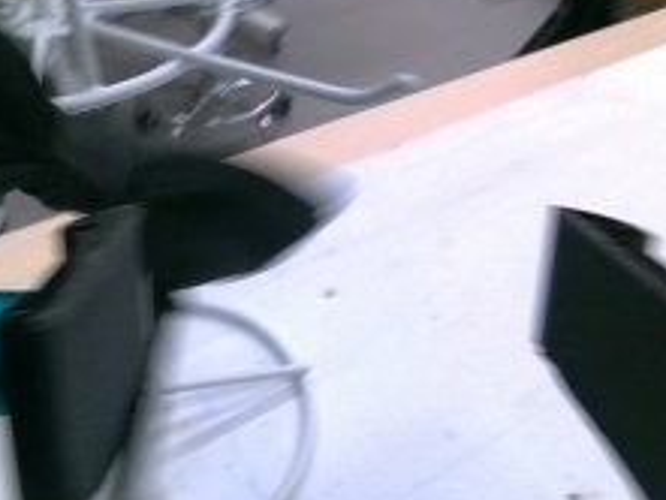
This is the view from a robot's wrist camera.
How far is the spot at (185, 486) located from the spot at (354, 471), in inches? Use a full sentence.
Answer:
The segment joining the spot at (185, 486) and the spot at (354, 471) has a length of 3.0 inches.
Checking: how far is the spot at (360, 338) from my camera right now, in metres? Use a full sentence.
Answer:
The spot at (360, 338) is at a depth of 0.353 metres.
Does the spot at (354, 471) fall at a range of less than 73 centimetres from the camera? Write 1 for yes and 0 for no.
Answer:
1
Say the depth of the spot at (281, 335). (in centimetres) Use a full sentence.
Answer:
The spot at (281, 335) is at a depth of 35.0 centimetres.
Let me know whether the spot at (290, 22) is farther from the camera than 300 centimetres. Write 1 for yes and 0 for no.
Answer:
0
